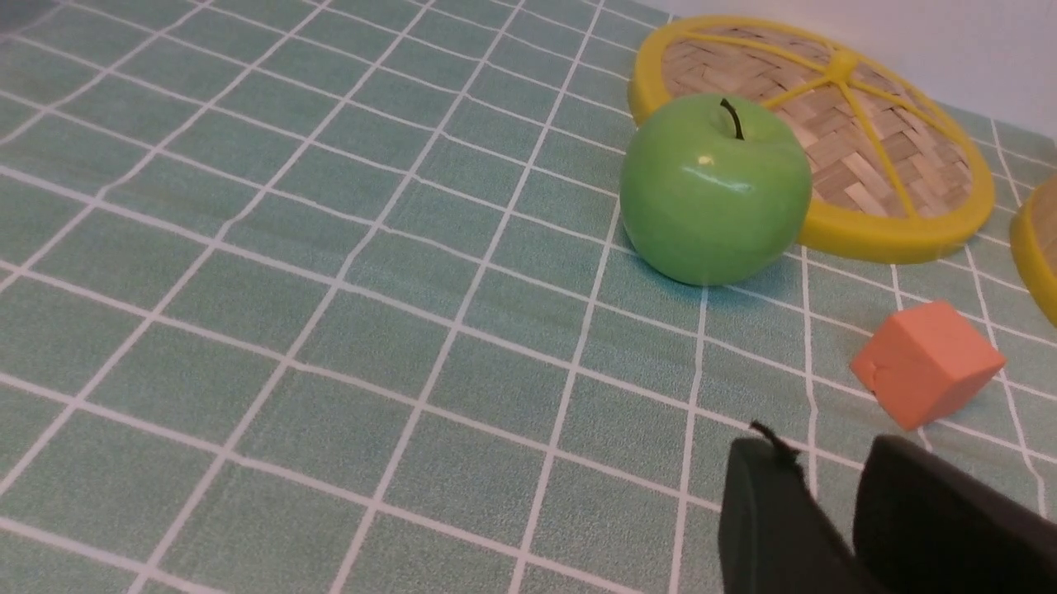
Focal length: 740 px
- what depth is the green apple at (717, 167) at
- 29 centimeters
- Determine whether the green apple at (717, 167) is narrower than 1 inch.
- no
